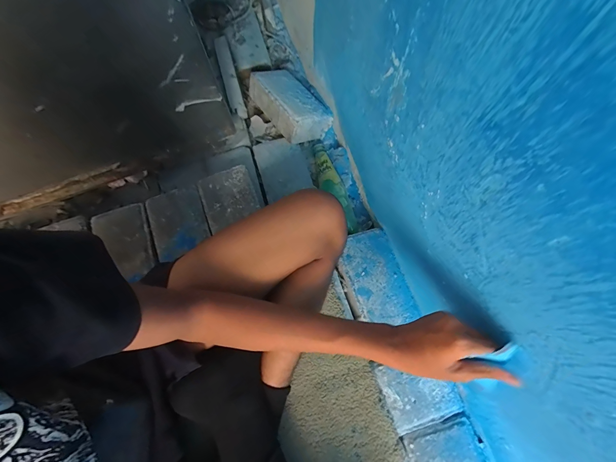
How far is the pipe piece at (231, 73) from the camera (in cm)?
70.8
